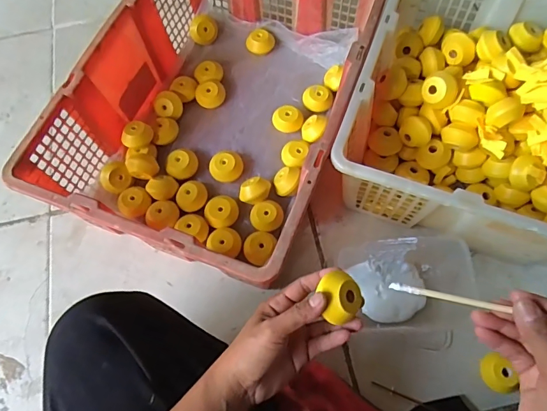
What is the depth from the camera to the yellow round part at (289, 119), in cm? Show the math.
Edges: (271, 119), (303, 119)
Actual size across the view ≈ 5.2 cm
Size in the image = 303 - 271 = 32 px
Focal length ≈ 420 px
Distance = focal length * actual size / size in the image = 420 * 5.2 / 32 = 68.2 cm
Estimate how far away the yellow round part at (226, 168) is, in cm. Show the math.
Edges: (208, 166), (244, 166)
Actual size across the view ≈ 5.4 cm
Size in the image = 244 - 208 = 36 px
Distance = focal length * actual size / size in the image = 420 * 5.4 / 36 = 63.0 cm
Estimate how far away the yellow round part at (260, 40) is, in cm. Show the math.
Edges: (245, 42), (275, 41)
Actual size across the view ≈ 5.5 cm
Size in the image = sqrt((275 - 245)^2 + (42 - 41)^2) = 30 px
Distance = focal length * actual size / size in the image = 420 * 5.5 / 30 = 77.0 cm
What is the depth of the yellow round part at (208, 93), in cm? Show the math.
Edges: (195, 94), (225, 94)
Actual size across the view ≈ 5.2 cm
Size in the image = 225 - 195 = 30 px
Distance = focal length * actual size / size in the image = 420 * 5.2 / 30 = 72.8 cm
